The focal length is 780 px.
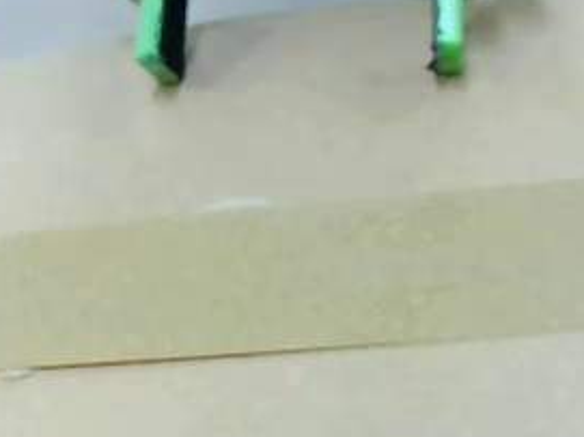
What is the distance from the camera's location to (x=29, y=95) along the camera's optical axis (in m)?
0.27

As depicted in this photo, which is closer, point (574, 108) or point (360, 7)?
point (574, 108)

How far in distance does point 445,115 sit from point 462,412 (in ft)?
0.33

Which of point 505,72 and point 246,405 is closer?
point 246,405

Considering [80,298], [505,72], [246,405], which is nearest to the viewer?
[246,405]

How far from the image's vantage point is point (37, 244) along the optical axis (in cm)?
21.0

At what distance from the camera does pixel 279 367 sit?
0.564 feet

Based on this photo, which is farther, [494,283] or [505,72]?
[505,72]

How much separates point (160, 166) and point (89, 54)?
0.08 m

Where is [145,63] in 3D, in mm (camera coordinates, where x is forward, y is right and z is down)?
(242, -46, -49)

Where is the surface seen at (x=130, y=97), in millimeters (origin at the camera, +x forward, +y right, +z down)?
(256, -53, -41)

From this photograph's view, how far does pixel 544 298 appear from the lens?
7.04 inches

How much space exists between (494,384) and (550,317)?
2.4cm

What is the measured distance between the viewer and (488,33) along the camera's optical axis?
9.88 inches

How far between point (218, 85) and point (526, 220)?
0.11m

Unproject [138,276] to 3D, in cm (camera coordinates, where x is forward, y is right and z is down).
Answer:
(19.8, -3.9, 1.4)

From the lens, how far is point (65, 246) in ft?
0.68

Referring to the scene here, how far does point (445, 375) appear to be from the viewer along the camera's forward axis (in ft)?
0.55

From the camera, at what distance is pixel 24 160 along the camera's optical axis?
0.24 meters

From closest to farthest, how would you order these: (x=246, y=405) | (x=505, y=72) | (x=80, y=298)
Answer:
(x=246, y=405), (x=80, y=298), (x=505, y=72)

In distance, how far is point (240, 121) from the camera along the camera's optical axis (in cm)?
23.9

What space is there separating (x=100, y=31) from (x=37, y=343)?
0.35m

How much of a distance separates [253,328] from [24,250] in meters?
0.07
